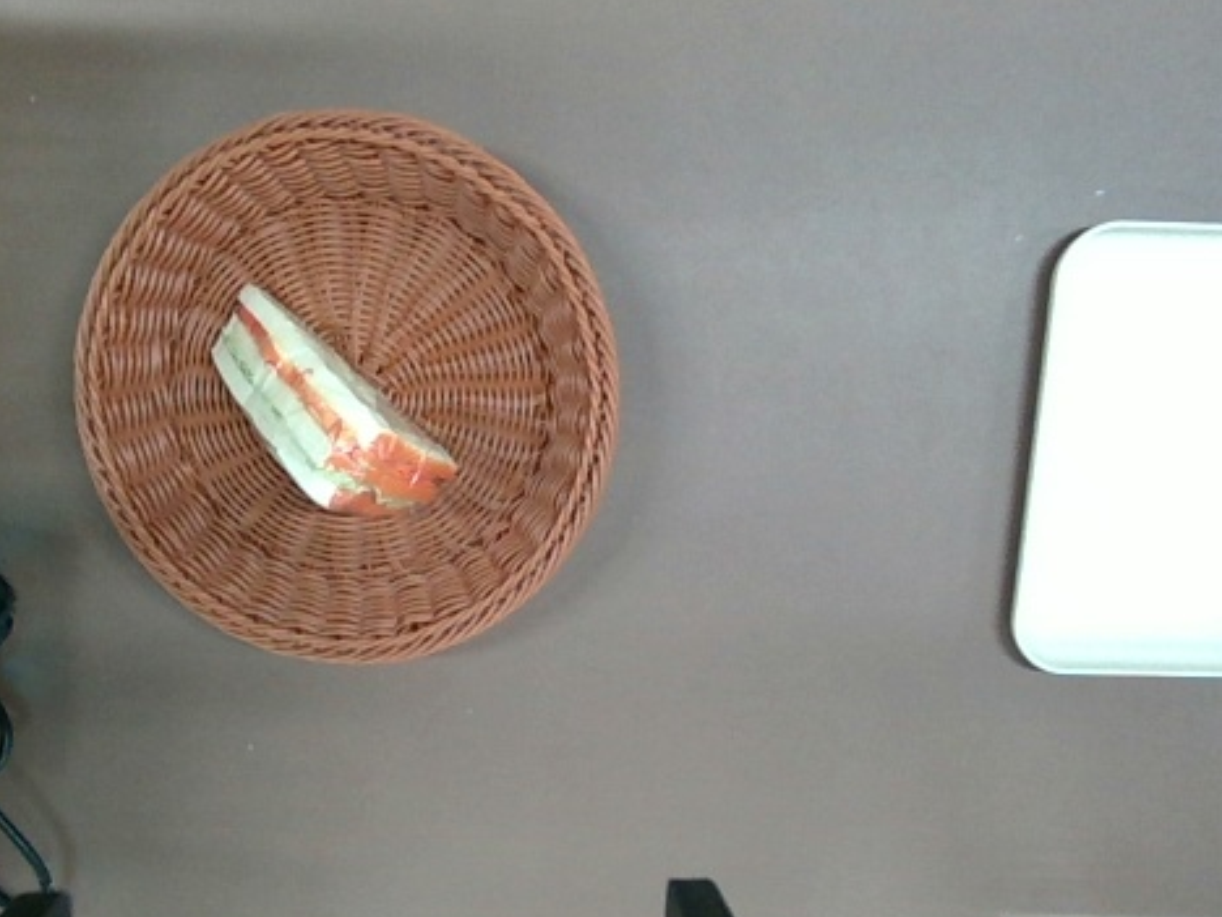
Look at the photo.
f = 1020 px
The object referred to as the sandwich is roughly 5.7 inches long.
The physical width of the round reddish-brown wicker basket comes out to 11.4 inches.
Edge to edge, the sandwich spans 2.2 inches.
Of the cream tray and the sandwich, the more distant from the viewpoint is the cream tray.
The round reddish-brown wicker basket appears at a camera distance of 22.8 inches.
